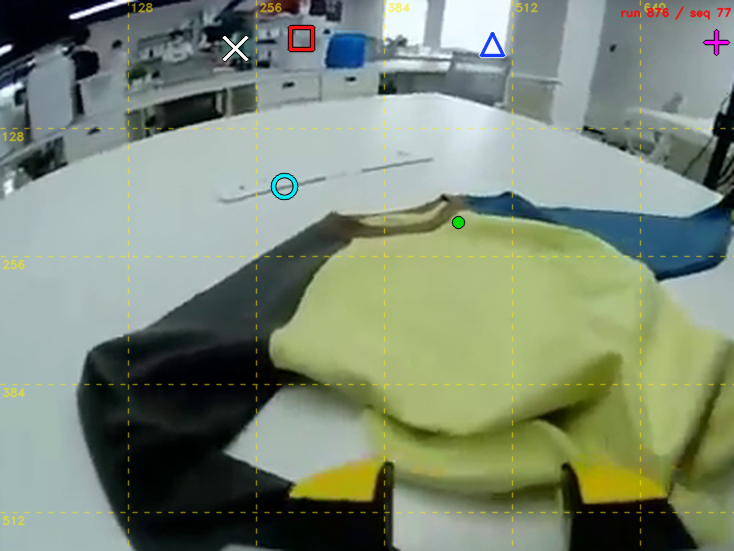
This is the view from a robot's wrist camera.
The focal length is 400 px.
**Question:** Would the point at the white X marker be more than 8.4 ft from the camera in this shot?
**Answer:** yes

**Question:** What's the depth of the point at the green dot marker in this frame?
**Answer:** 1.2 ft

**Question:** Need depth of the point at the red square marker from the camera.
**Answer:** 7.1 ft

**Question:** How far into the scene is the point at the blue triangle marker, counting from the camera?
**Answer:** 16.1 ft

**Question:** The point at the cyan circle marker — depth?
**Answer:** 1.5 ft

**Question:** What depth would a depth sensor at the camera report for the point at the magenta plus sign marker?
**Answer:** 8.7 ft

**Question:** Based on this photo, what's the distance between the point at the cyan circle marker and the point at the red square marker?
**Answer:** 7.3 ft

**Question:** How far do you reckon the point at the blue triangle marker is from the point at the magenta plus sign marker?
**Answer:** 10.2 ft

